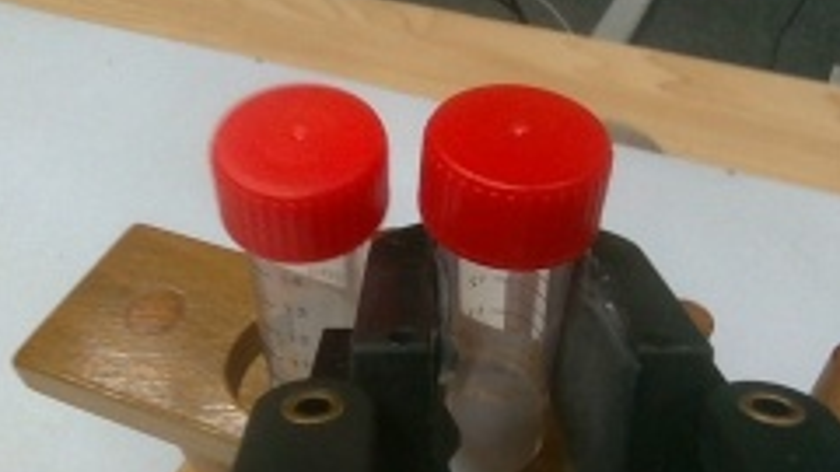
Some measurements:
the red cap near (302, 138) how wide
Just about 0.8 inches.
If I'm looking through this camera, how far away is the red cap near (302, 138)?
3.5 inches or so.
